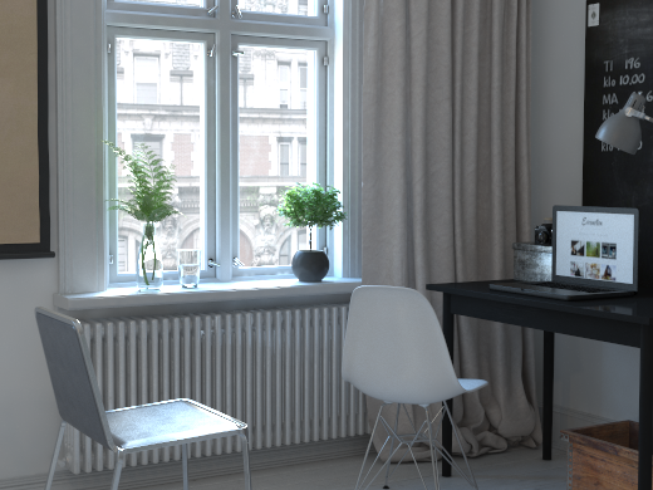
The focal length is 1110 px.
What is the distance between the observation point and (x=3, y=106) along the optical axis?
3903 millimetres

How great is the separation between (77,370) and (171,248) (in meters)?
1.39

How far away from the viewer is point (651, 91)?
14.1 feet

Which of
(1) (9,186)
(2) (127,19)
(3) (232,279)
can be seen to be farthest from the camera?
(3) (232,279)

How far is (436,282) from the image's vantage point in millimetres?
4631

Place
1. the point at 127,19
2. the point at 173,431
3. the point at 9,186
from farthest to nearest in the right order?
1. the point at 127,19
2. the point at 9,186
3. the point at 173,431

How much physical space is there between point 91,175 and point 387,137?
3.95 feet

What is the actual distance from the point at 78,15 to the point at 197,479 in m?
1.82

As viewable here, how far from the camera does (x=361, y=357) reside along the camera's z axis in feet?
12.5

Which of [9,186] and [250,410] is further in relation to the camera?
[250,410]

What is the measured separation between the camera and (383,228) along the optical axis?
4.54 meters

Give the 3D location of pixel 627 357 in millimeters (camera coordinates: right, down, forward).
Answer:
(1219, 456, 4528)

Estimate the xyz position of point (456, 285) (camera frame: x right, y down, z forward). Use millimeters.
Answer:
(504, 158, 4323)

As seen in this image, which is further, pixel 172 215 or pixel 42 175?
pixel 172 215

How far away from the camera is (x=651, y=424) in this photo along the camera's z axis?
11.4 ft

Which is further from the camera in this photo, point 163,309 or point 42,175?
point 163,309

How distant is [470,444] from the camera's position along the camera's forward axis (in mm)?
4665

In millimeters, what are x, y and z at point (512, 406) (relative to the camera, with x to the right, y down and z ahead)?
(793, 686, 4745)

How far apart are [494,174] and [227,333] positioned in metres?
1.33

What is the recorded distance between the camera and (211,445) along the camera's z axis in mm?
4280

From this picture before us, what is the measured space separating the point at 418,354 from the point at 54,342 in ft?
3.94

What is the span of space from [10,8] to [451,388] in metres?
2.02

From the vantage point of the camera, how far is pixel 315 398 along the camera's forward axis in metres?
4.50
